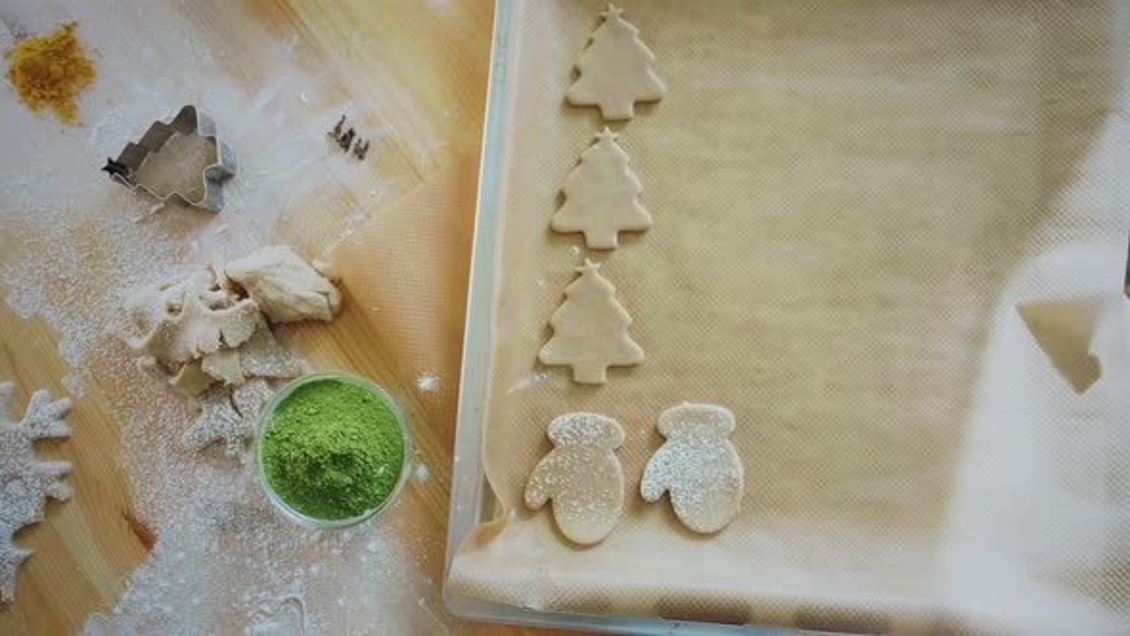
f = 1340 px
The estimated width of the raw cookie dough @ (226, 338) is 10.1 centimeters.
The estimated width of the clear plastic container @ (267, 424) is 8.0 centimeters.
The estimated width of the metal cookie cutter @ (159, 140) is 4.8 centimeters.
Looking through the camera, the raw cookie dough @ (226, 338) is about 67.6 centimeters away.
